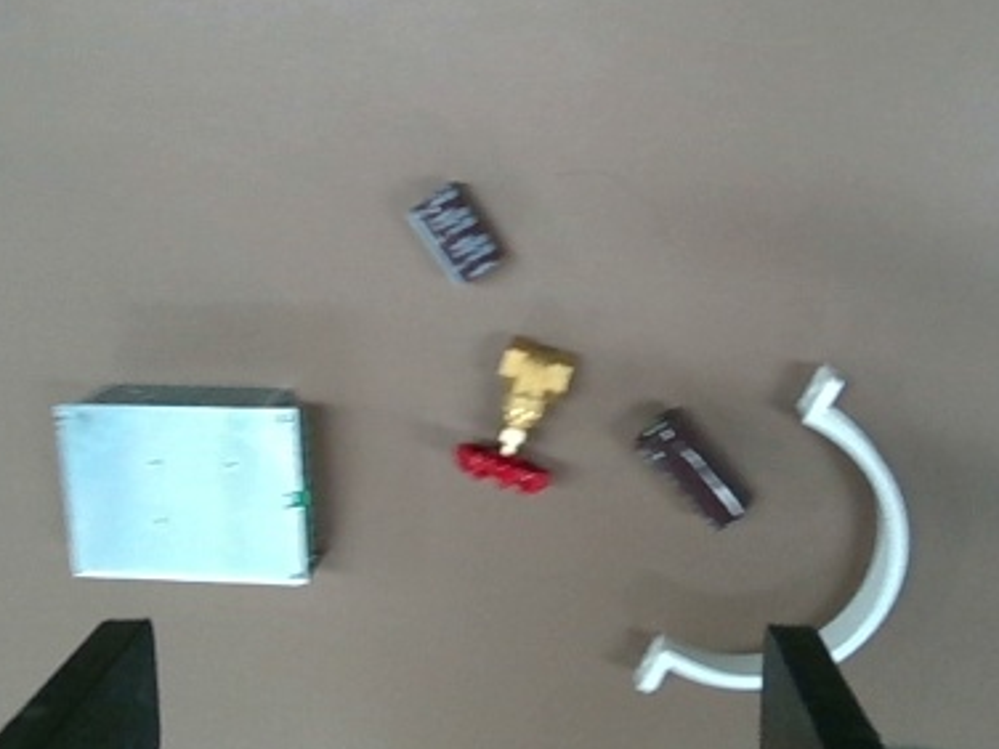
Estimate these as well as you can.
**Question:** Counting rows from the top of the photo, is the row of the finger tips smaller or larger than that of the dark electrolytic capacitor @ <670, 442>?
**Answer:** Larger

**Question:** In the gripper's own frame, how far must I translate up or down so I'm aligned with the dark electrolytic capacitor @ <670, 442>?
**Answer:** Down by 4.6 cm

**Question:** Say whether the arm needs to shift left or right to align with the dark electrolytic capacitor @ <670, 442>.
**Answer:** Right

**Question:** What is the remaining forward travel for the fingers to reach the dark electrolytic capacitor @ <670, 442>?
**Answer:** 36.3 cm

